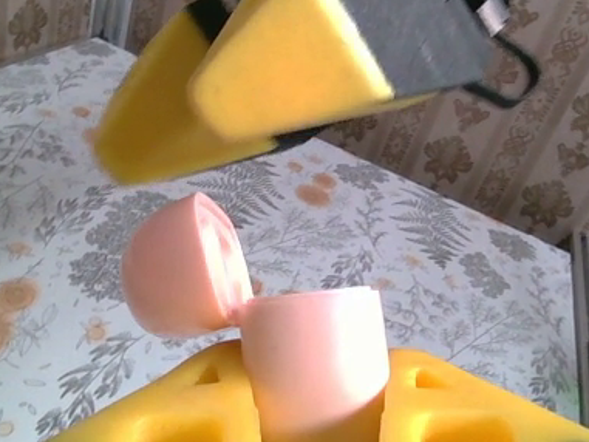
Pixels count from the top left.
What is the Euclidean distance between the pink charging case at (313, 385) and the spot at (172, 311) (cm)?
2.4
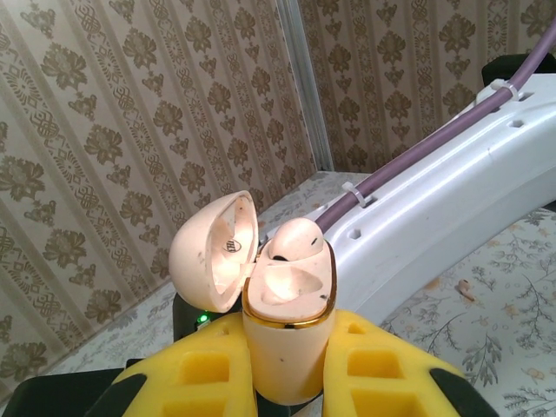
What is the Euclidean distance between the cream charging case at (287, 304) and the spot at (128, 209) (cm)?
66.0
